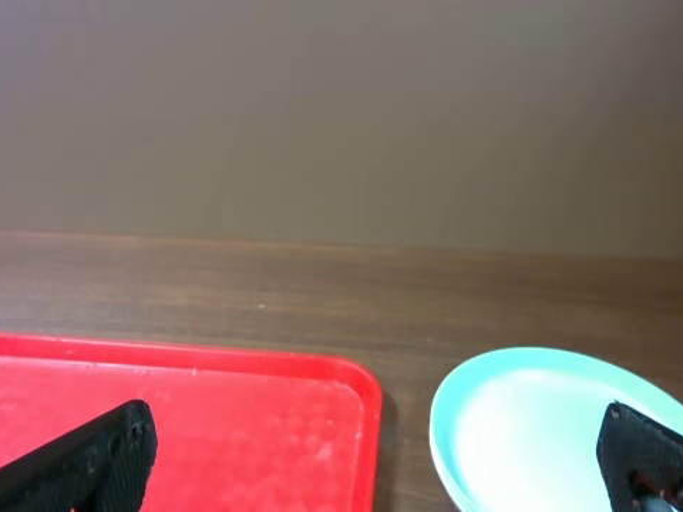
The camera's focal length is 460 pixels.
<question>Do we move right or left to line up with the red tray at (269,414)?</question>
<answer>left</answer>
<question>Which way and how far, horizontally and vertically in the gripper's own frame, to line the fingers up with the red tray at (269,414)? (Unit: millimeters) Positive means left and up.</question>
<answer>(82, -182)</answer>
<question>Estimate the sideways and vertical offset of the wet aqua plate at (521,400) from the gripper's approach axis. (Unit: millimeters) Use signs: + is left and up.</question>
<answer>(-111, -181)</answer>
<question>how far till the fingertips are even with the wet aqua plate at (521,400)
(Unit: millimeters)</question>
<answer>208</answer>
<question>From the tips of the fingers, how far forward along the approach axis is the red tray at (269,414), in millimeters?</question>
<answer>193</answer>
